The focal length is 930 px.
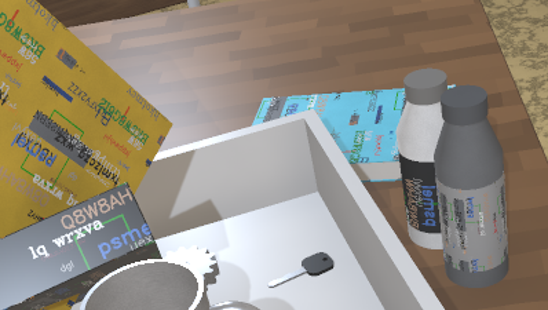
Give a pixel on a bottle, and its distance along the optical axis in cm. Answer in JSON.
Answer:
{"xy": [471, 190], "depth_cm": 60.6}

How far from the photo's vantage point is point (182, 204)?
2.501 ft

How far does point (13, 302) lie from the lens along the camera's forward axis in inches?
19.43

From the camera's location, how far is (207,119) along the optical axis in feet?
3.103

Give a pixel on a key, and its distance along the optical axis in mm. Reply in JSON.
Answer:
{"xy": [309, 266], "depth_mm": 697}

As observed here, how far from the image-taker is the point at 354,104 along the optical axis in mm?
873

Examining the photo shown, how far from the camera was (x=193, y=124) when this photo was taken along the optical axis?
3.087ft

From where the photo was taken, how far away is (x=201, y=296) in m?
0.526

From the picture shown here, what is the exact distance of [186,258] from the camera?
721 mm

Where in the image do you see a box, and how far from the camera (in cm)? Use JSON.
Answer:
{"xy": [58, 256], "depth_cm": 50.0}

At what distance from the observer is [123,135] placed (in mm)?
601
